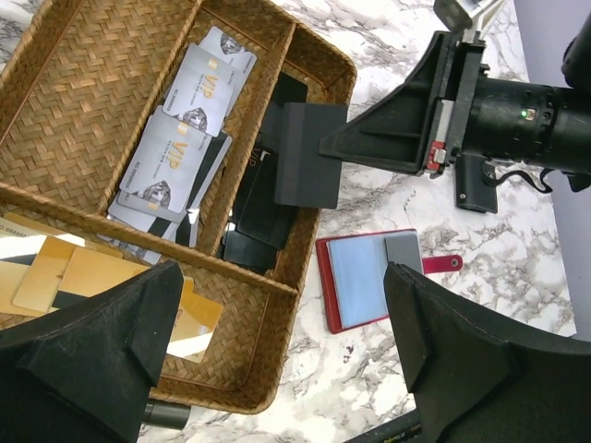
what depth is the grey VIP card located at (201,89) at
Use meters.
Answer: Approx. 0.348 meters.
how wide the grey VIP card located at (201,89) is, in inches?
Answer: Approx. 2.1 inches.
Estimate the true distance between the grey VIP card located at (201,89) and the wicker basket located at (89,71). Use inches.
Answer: Approx. 3.8 inches.
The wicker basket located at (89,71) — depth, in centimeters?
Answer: Approx. 30.8 centimeters.
